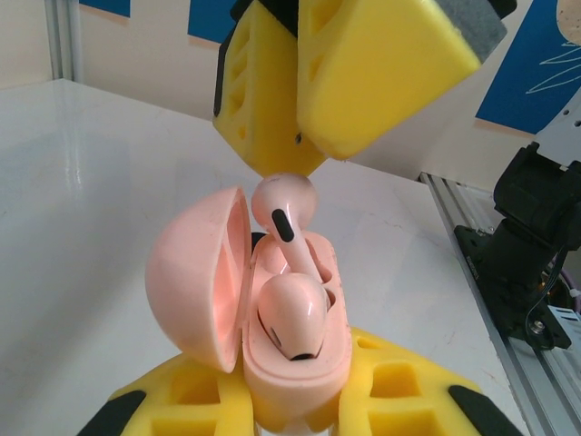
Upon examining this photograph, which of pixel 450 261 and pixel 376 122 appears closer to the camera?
pixel 376 122

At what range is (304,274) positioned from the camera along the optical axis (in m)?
0.07

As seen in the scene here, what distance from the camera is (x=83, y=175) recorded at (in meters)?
0.40

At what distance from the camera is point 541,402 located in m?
0.28

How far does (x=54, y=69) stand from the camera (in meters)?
0.68

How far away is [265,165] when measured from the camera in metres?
0.10

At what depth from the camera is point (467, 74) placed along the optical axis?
0.08m

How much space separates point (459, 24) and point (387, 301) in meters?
0.30

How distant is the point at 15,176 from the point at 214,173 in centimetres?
21.7

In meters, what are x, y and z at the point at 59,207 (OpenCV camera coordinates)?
(-0.224, -0.010, 0.343)

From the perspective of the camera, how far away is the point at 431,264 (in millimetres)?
416

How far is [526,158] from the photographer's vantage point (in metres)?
0.36

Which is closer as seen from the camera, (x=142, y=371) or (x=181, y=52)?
(x=142, y=371)

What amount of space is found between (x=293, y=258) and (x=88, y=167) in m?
0.42

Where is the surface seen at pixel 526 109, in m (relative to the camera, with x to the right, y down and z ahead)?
(0.410, -0.188, 0.617)

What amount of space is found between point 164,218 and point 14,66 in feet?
1.62

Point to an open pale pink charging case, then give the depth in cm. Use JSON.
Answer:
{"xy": [300, 369], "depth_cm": 5.9}

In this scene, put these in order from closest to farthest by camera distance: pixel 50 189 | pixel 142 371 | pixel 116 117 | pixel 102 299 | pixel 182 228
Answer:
1. pixel 182 228
2. pixel 142 371
3. pixel 102 299
4. pixel 50 189
5. pixel 116 117
